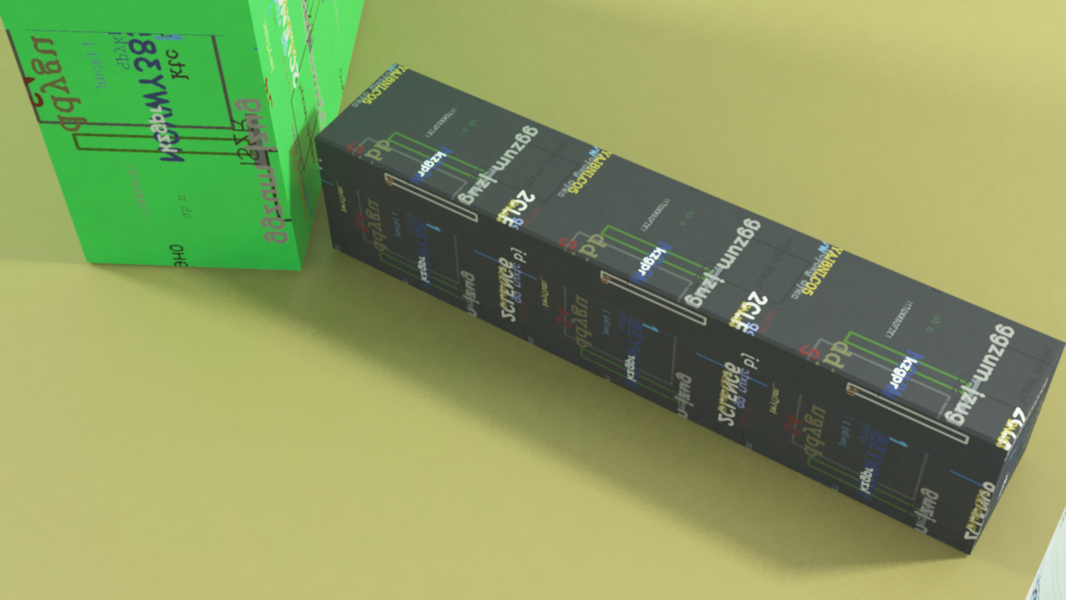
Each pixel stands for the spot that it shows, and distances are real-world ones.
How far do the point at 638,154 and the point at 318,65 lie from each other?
3.96 inches

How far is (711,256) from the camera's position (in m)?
0.374

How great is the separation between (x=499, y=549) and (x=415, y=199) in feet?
0.312

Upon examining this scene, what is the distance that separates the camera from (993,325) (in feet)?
1.174

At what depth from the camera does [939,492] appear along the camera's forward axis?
35.7 centimetres

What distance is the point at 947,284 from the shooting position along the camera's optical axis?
42.7 cm

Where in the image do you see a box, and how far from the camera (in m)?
[690,301], 0.364 m

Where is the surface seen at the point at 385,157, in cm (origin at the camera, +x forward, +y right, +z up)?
(40.1, -3.9, 3.8)

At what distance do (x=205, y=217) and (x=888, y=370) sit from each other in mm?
191

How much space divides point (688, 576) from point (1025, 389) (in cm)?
9.0

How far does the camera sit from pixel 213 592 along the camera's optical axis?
0.365m

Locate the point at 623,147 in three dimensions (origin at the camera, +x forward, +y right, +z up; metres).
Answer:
(0.467, 0.028, 0.047)

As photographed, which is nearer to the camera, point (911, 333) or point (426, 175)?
point (911, 333)

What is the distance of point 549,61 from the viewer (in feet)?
1.625

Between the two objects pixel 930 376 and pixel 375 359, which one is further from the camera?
pixel 375 359

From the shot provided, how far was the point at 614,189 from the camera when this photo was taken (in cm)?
39.1

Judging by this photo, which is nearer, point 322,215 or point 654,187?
point 654,187

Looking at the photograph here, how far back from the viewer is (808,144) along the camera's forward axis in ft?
1.530
